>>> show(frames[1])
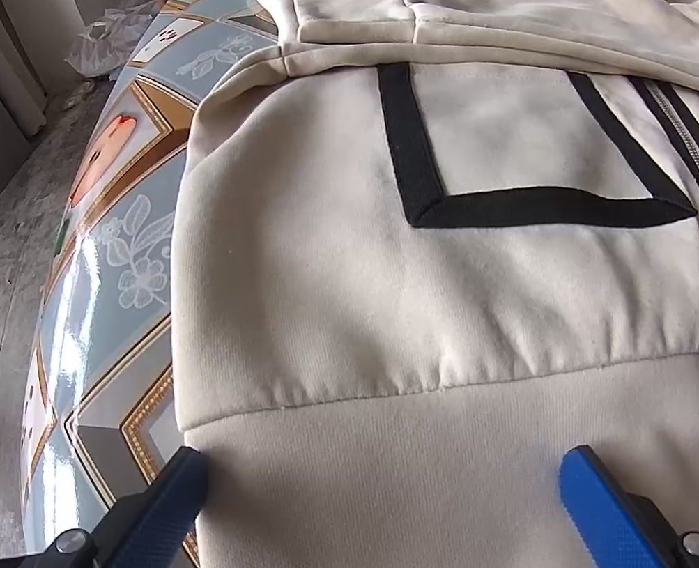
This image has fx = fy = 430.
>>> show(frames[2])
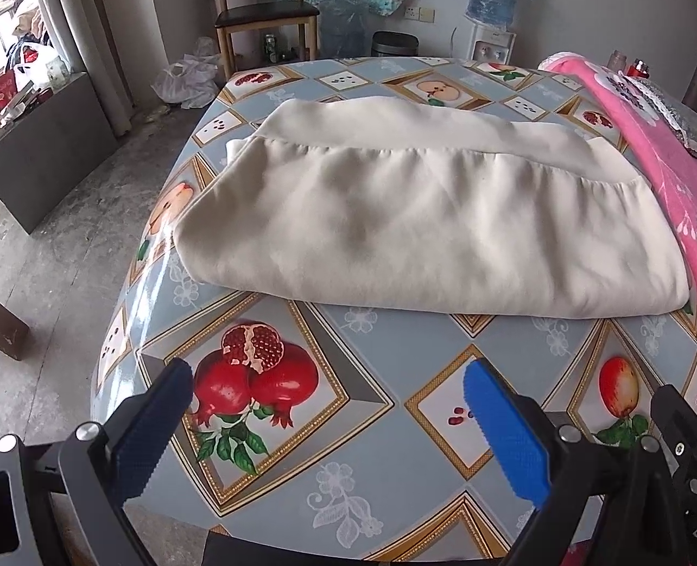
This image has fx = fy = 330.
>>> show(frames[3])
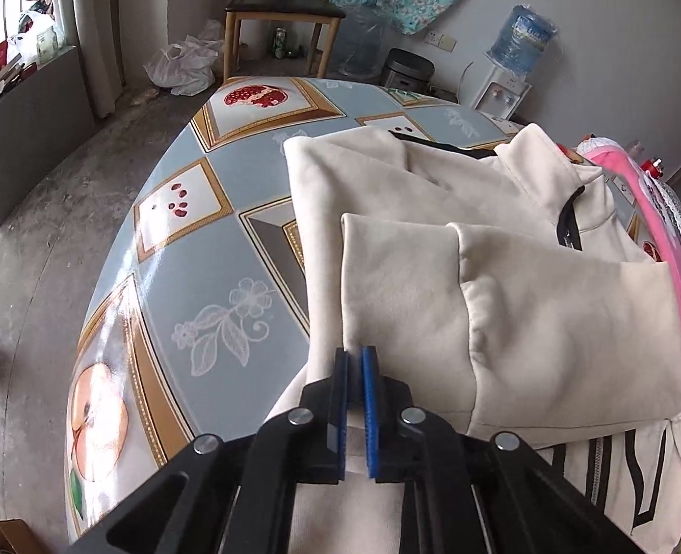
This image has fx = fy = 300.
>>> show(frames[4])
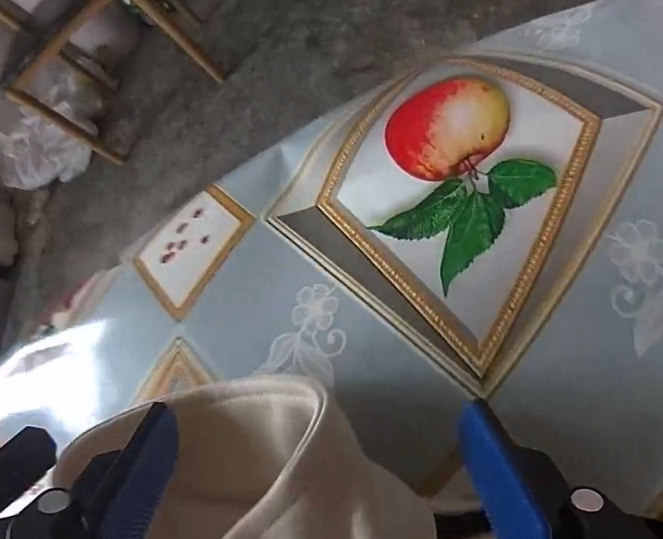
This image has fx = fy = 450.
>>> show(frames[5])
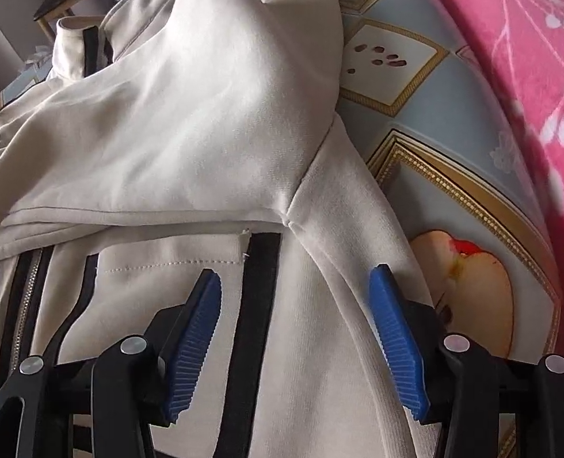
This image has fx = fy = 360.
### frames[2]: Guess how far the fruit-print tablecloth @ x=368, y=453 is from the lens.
18.3 cm.

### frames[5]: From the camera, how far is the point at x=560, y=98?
14.6 cm.

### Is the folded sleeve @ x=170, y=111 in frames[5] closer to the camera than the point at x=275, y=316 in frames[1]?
Nope.

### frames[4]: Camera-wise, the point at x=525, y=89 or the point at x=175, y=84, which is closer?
The point at x=525, y=89.

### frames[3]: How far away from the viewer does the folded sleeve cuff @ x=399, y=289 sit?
14.8 cm.

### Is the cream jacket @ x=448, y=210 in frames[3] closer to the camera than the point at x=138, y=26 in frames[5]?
Yep.

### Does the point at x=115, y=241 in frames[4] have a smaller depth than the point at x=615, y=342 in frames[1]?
Nope.

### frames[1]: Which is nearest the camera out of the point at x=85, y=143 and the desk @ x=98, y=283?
The desk @ x=98, y=283.

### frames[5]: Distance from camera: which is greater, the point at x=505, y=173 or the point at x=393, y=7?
The point at x=393, y=7.

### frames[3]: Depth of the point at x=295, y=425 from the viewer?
7.5 cm.

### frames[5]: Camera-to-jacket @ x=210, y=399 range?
13.8 cm.

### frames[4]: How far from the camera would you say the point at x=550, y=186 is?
15.3 cm.

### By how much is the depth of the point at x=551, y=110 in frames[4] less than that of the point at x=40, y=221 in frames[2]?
71.6 cm.

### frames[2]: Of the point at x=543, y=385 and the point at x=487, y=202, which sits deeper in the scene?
The point at x=487, y=202.

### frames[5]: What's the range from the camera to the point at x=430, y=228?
13.3 cm.

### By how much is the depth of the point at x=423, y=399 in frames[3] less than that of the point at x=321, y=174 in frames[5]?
2.3 cm.

